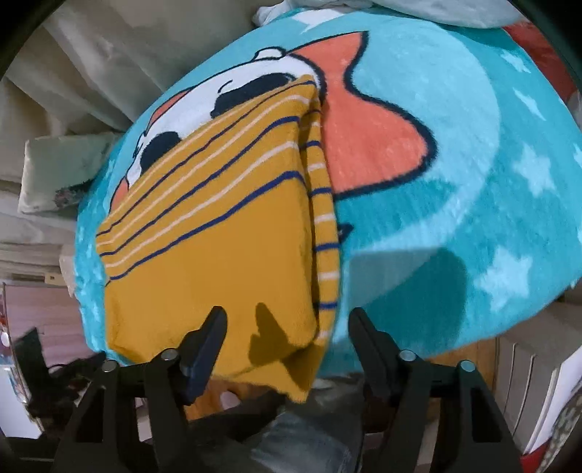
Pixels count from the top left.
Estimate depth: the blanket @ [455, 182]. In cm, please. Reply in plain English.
11.7cm.

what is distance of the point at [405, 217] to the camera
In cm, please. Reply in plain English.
Around 13.4cm.

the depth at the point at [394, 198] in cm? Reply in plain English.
It's 13.8cm away.

